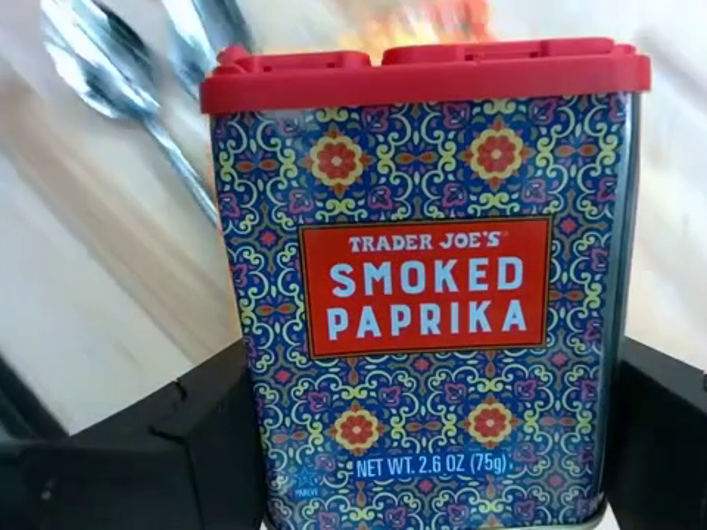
Q: What's the z-distance of the paprika tin at pixel [430, 280] from the camera, in millimeters? A rough figure will do.
A: 69 millimeters
Q: which one is more distant the surface at [606, 346] or the surface at [8, 178]
A: the surface at [8, 178]
Q: how far away is the surface at [276, 114] from the camera in this shot
(in millimeters) A rough figure will do.
A: 63 millimeters
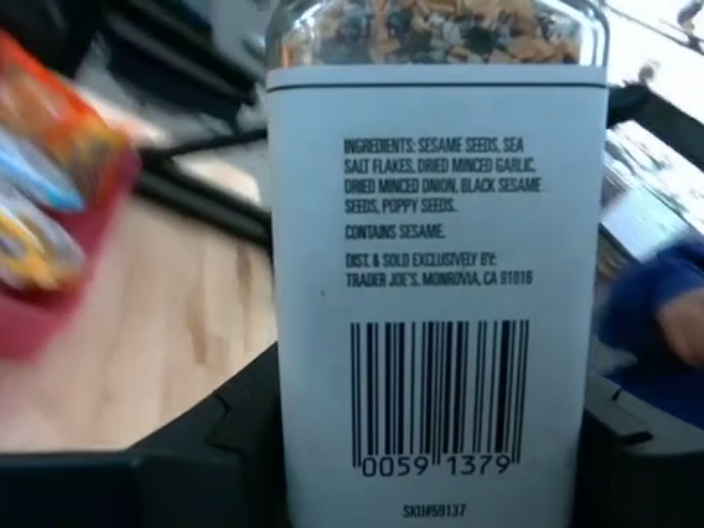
Q: What's the z-distance of the jar at pixel [439, 264] from the camera, in millimeters? A rough figure will do.
A: 60 millimeters
Q: which one is more distant the surface at [333, 276] or the surface at [63, 490]
A: the surface at [333, 276]
Q: how far away is the surface at [525, 302] from the camera in this shot
(in millimeters) A rough figure will do.
A: 61 millimeters
